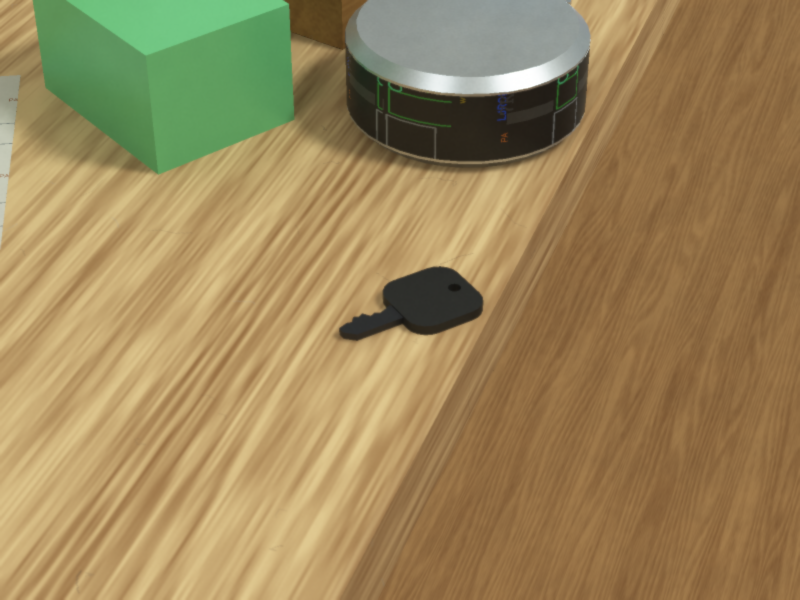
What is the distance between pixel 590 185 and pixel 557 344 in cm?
34.2

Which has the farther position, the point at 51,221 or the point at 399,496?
the point at 51,221

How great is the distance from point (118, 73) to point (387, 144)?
9.3 cm

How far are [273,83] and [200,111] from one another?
0.03 metres

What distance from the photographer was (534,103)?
0.56 metres

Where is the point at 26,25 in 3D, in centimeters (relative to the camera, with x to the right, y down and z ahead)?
(-14.5, -10.7, 65.3)

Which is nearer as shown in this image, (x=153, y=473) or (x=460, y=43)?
(x=153, y=473)

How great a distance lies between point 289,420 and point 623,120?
191.7 centimetres

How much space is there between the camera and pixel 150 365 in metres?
0.48

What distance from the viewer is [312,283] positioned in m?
0.52

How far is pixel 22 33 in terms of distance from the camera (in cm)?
64.8

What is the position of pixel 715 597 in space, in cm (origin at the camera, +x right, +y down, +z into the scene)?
(30.4, 28.7, 161.6)

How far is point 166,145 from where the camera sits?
563mm

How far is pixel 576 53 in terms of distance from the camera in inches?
22.28

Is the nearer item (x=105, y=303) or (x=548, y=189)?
(x=105, y=303)

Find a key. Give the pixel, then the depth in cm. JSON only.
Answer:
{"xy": [420, 305], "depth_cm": 50.2}

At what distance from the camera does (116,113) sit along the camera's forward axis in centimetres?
57.4

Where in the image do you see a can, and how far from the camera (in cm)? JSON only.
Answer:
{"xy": [467, 77], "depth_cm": 54.9}

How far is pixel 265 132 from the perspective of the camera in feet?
1.93
